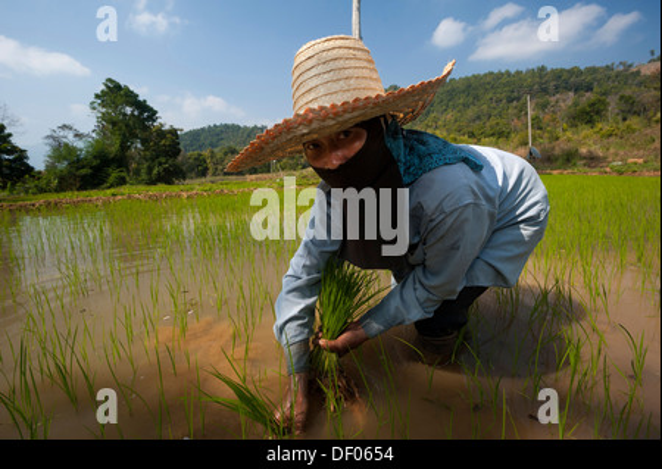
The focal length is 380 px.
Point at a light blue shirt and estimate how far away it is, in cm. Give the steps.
Position in the image: (439, 246)
Edges: (274, 331), (542, 187)
Size in pixels = sqrt((542 - 274)**2 + (331 - 187)**2) = 304 px
Actual size ~ 58.1 cm
Depth = focal length * actual size / size in pixels = 380 * 58.1 / 304 = 72.6 cm
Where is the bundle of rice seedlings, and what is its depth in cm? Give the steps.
Position in the image: (336, 319)
Edges: (328, 406), (349, 263)
Size in pixels = sqrt((349 - 328)**2 + (406 - 263)**2) = 145 px
Actual size ~ 28.3 cm
Depth = focal length * actual size / size in pixels = 380 * 28.3 / 145 = 74.2 cm
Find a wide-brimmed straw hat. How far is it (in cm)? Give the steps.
Position in the image: (334, 100)
Edges: (225, 168), (452, 62)
Size in pixels = sqrt((452 - 225)**2 + (168 - 62)**2) = 251 px
Actual size ~ 45.3 cm
Depth = focal length * actual size / size in pixels = 380 * 45.3 / 251 = 68.6 cm
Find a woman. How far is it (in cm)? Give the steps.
Position in the image: (440, 205)
Edges: (340, 37), (443, 360)
Size in pixels = sqrt((443 - 340)**2 + (360 - 37)**2) = 339 px
Actual size ~ 62.4 cm
Depth = focal length * actual size / size in pixels = 380 * 62.4 / 339 = 69.9 cm
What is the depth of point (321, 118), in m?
0.584
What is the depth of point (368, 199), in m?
0.677
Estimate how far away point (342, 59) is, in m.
0.686
